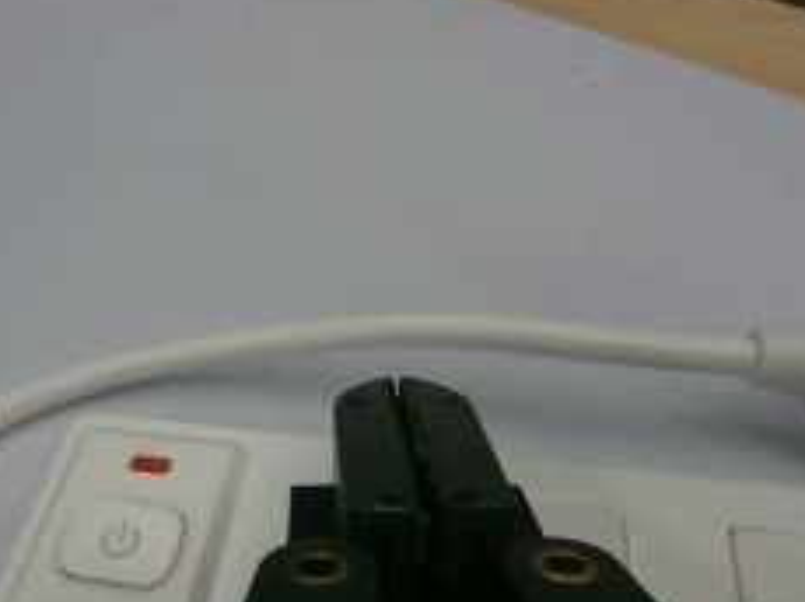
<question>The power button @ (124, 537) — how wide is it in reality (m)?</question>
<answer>0.012 m.</answer>
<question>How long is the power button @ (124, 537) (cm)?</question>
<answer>1.7 cm.</answer>
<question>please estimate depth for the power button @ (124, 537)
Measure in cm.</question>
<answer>11.4 cm.</answer>
